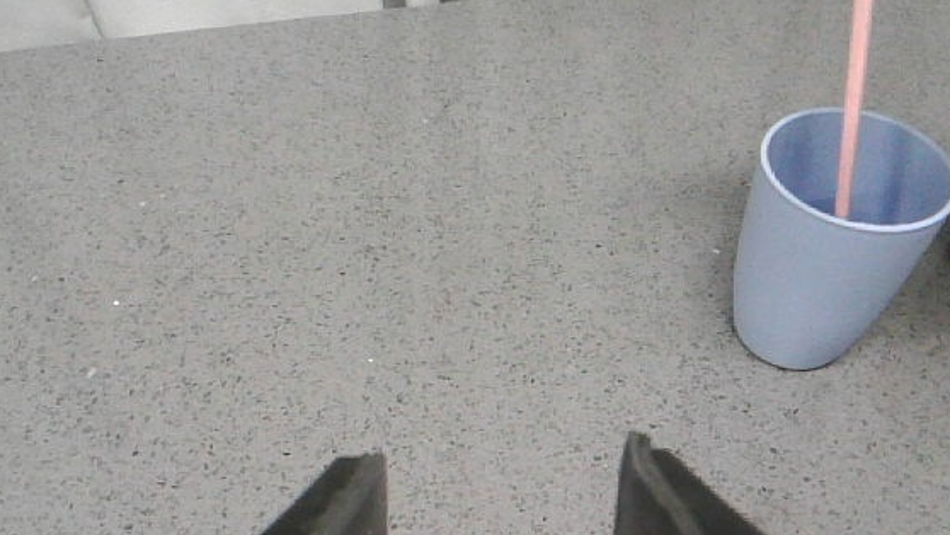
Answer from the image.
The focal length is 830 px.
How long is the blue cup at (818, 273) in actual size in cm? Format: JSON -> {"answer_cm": 11.6}
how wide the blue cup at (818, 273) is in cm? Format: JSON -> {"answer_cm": 7.3}
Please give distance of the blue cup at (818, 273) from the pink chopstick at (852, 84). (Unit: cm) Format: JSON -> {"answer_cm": 7.4}
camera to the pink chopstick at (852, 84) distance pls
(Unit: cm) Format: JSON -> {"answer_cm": 32.5}
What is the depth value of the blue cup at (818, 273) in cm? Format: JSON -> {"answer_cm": 33.9}
